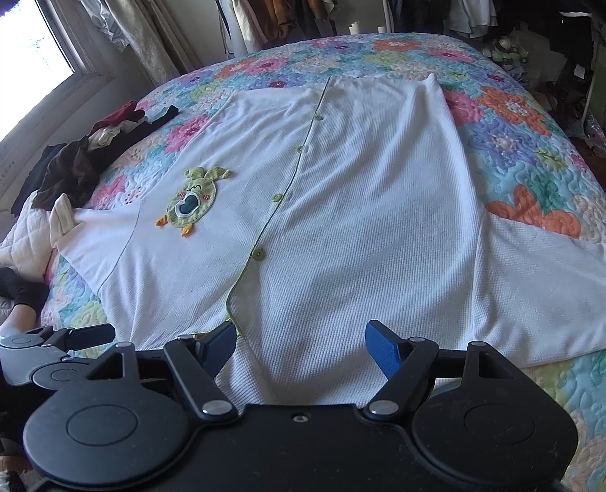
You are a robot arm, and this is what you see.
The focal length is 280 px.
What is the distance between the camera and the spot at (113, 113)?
24.9in
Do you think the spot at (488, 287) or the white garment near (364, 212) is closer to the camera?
the spot at (488, 287)
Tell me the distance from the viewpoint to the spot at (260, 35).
40.4in
